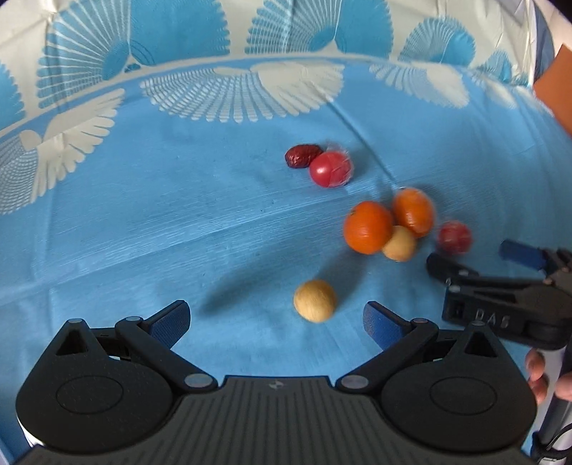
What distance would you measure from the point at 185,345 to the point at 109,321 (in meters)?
0.057

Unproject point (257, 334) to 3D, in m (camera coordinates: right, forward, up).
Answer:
(-0.013, 0.152, -0.057)

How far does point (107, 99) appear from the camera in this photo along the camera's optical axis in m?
0.250

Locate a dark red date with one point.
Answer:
(302, 155)

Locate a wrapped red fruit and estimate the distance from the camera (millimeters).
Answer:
(455,237), 176 millimeters

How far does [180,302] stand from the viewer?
12.4cm

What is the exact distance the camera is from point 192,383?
0.059 metres

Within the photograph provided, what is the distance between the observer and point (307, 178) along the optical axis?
21.1 centimetres

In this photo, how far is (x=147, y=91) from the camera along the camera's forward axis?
263 millimetres

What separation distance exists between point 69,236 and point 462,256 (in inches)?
13.05

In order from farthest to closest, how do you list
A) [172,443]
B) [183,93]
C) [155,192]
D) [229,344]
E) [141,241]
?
[183,93], [155,192], [141,241], [229,344], [172,443]

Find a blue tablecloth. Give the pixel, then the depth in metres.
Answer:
(179, 222), 0.185 metres

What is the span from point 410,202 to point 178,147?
203 millimetres

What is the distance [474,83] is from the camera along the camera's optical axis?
36.7cm

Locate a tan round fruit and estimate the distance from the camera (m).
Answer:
[315, 301], 0.148 m

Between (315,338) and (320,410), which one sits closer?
(320,410)

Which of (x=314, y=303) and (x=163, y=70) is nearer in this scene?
(x=314, y=303)

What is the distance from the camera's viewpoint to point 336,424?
4.5 cm

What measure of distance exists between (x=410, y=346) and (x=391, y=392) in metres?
0.026

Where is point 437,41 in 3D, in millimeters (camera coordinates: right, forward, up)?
(325, 356, 403)

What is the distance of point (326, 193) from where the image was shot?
205mm
